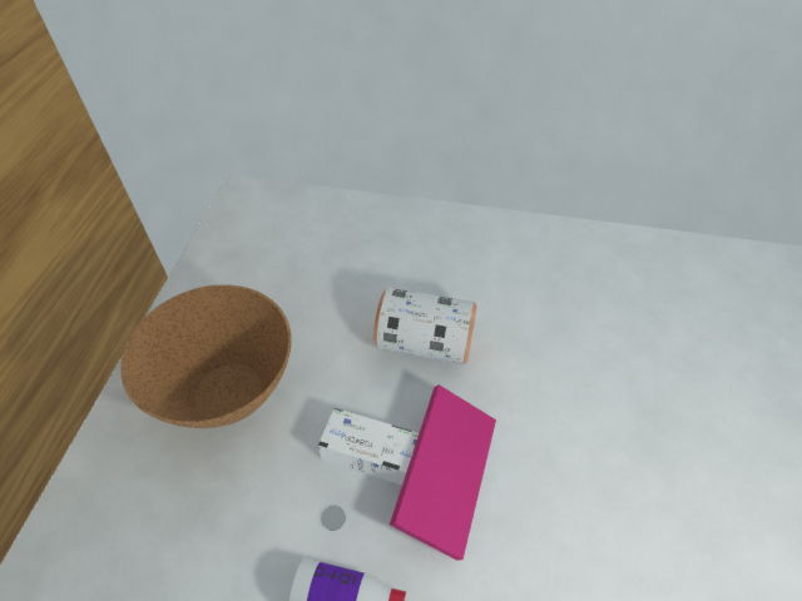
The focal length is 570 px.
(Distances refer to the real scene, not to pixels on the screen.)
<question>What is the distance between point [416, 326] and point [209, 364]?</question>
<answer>about 9.8 in</answer>
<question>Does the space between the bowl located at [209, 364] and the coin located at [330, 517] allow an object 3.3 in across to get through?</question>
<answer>yes</answer>
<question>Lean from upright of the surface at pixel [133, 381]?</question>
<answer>about 19°</answer>
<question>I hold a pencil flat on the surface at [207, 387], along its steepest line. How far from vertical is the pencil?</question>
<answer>about 90°</answer>
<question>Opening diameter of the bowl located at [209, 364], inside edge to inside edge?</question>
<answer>about 6.5 in</answer>
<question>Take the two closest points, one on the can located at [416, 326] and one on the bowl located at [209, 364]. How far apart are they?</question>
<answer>about 3.8 in</answer>
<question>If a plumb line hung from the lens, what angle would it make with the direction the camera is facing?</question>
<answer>about 39°</answer>
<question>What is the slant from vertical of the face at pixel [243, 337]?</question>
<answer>about 29°</answer>
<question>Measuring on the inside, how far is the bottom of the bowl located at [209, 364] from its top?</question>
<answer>about 3.5 in</answer>
